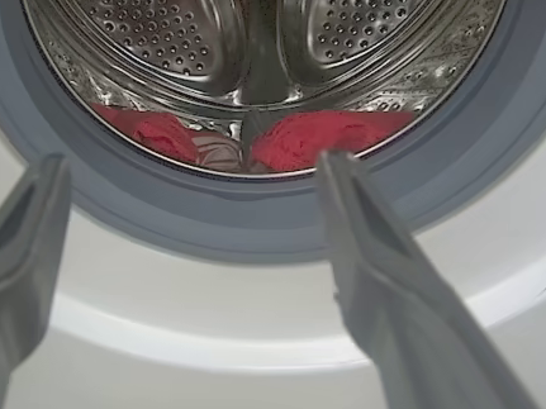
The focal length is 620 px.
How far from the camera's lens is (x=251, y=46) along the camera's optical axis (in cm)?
74.0

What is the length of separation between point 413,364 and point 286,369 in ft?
1.289

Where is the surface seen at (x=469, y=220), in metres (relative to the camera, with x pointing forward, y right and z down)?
(0.406, 0.120, 0.009)

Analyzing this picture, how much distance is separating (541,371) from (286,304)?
7.08 inches

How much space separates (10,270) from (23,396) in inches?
17.02

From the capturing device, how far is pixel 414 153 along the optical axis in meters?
0.420

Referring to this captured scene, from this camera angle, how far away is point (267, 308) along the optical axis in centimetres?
44.5

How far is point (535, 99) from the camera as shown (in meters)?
0.355

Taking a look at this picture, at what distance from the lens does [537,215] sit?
403 mm

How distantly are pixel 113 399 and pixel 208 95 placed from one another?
416 mm

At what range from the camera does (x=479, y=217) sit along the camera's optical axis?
40.5 cm

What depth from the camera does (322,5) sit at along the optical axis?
28.11 inches

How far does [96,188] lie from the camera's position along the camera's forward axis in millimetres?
379

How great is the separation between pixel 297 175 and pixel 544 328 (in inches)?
7.54

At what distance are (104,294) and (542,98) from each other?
301 millimetres

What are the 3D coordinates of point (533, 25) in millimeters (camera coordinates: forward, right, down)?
(347, 142, -98)

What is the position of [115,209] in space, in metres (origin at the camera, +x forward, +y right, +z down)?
(0.389, -0.100, 0.004)

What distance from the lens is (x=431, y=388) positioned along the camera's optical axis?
68 millimetres
